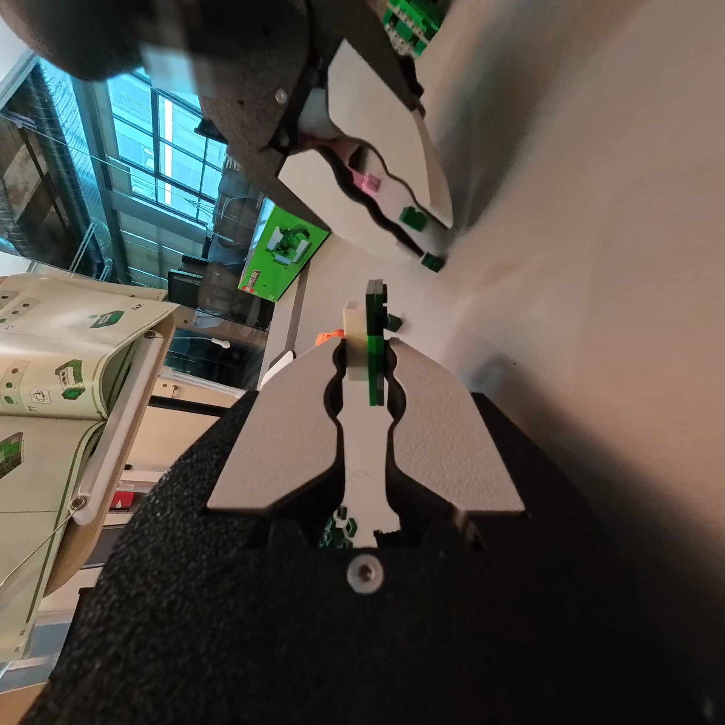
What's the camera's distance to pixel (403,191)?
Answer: 25.5 cm
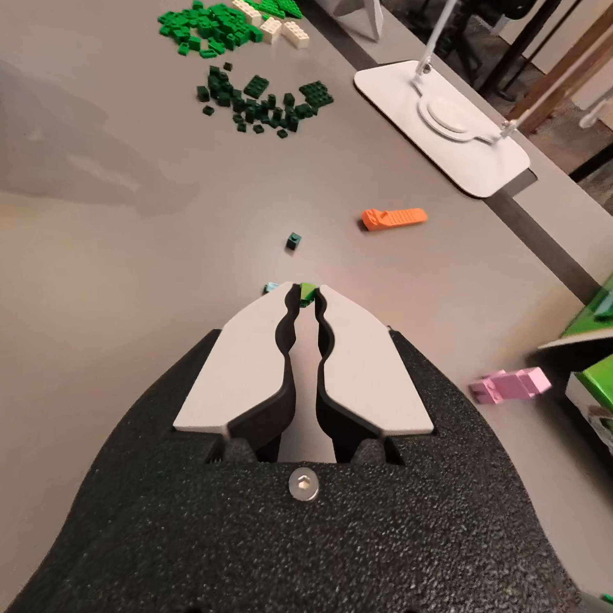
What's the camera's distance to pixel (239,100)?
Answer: 24.2 cm
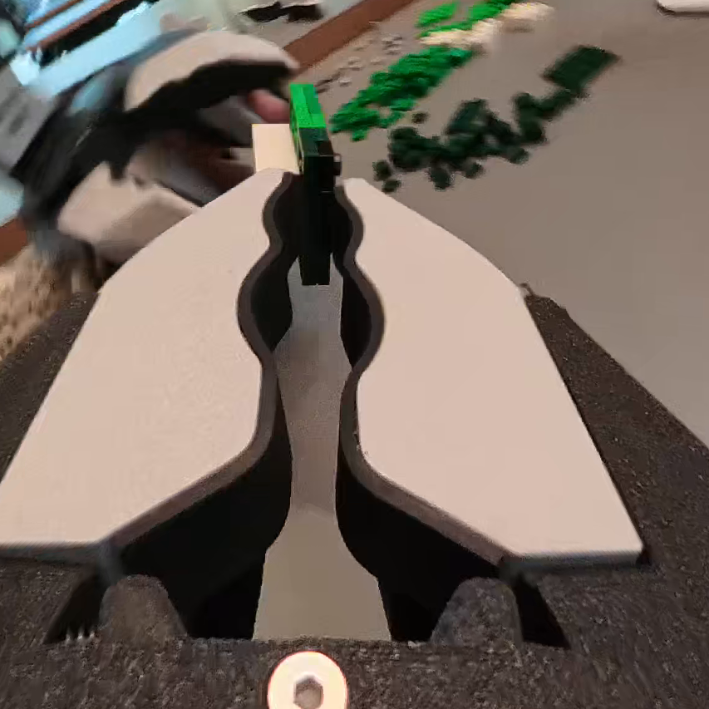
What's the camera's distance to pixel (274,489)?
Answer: 8.0 cm
